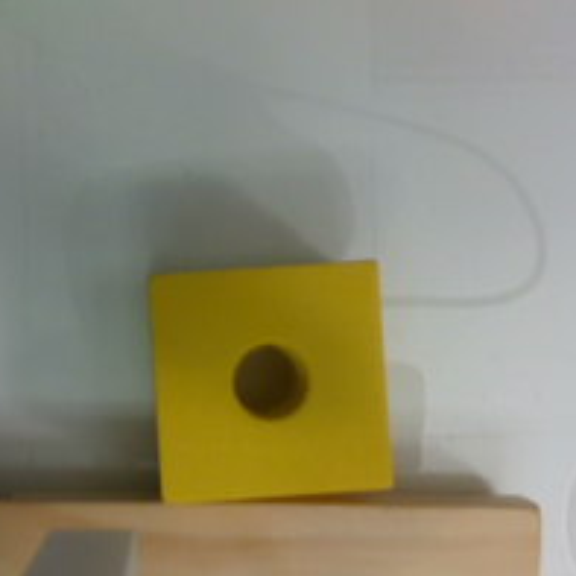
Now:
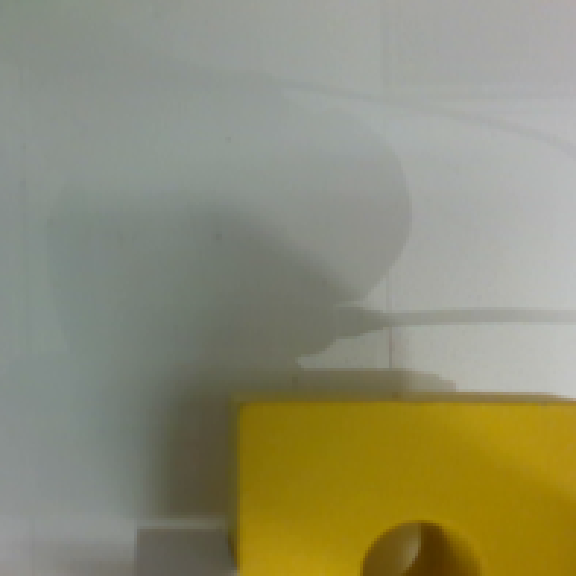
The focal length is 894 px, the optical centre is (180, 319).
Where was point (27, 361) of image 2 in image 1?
[41, 268]
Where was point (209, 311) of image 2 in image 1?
[177, 233]
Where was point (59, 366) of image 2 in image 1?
[65, 273]
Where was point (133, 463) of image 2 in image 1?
[119, 346]
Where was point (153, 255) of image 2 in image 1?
[136, 191]
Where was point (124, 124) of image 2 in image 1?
[115, 91]
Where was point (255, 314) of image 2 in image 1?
[212, 236]
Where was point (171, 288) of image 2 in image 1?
[149, 215]
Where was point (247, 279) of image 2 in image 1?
[206, 210]
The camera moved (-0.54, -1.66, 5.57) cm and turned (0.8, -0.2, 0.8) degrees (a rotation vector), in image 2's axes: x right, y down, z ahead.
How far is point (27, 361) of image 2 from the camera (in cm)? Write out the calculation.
In image 1: (41, 268)
Lens distortion: small
Without the rotation = (41, 268) rotated by (-0.8, 0.2, -0.8) degrees = (44, 282)
Parallax in y = 282 − 361 = -79 px
Pixels from centre = 282 − 319 = -37 px
Depth = (focal length × move down − pixels from centre × move ahead) ÷ parallax = (894 × (-1.66) − (-37) × 5.57) ÷ (-79) = (-1484.04 − (-206.09)) ÷ (-79) = -1277.95 ÷ (-79) = 16.2 cm
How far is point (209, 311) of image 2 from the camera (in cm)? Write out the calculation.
In image 1: (177, 233)
Lens distortion: small
Without the rotation = (177, 233) rotated by (-0.8, 0.2, -0.8) degrees = (179, 246)
Parallax in y = 246 − 311 = -65 px
Pixels from centre = 246 − 319 = -73 px
Depth = (focal length × move down − pixels from centre × move ahead) ÷ parallax = (894 × (-1.66) − (-73) × 5.57) ÷ (-65) = (-1484.04 − (-406.61)) ÷ (-65) = -1077.43 ÷ (-65) = 16.6 cm
